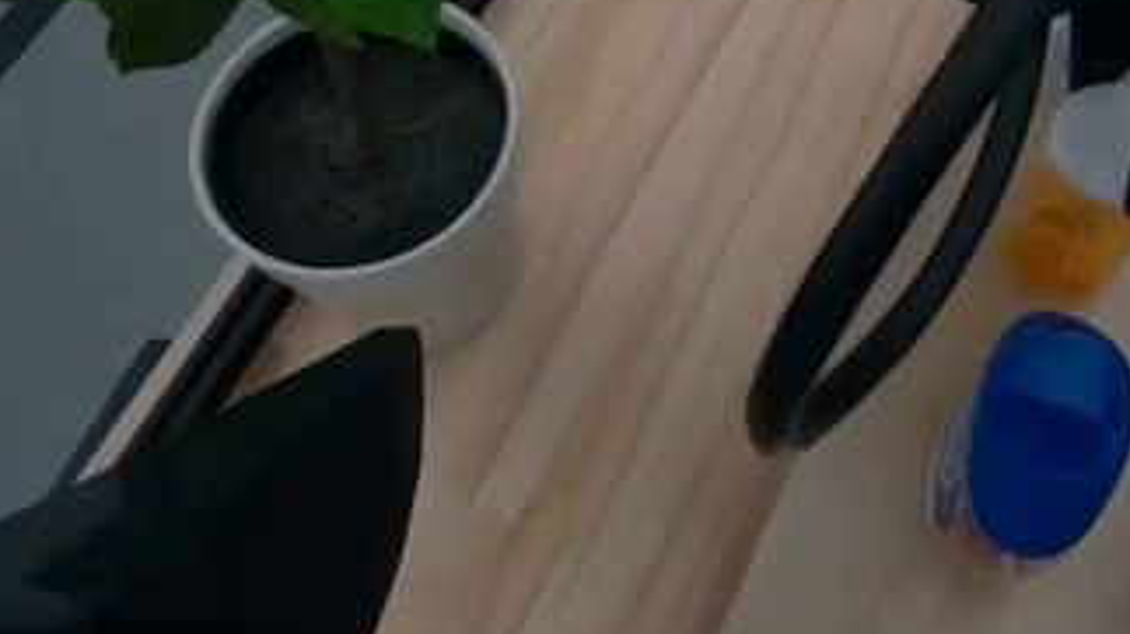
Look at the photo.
Input: How far should the jaws open to grab the blue bottle?
A: 4.3 cm
B: 8.4 cm
Output: A
Input: length the blue bottle please
A: 14.3 cm
B: 6.6 cm
Output: B
Input: What depth would a depth sensor at the camera report for the blue bottle?
A: 29.6 cm
B: 14.4 cm
Output: A
